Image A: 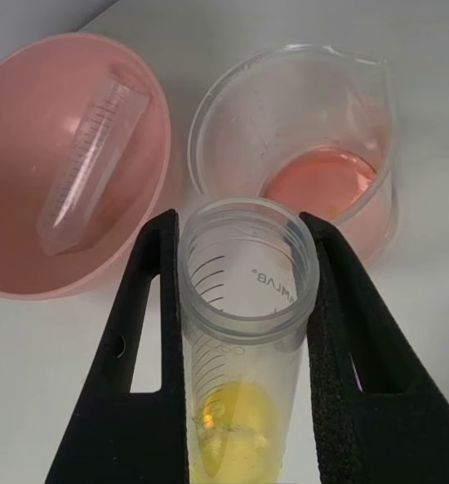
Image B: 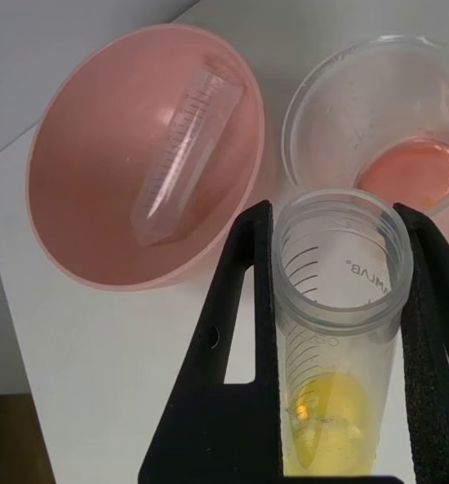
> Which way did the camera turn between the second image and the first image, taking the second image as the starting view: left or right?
Right
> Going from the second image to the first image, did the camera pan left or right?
Right
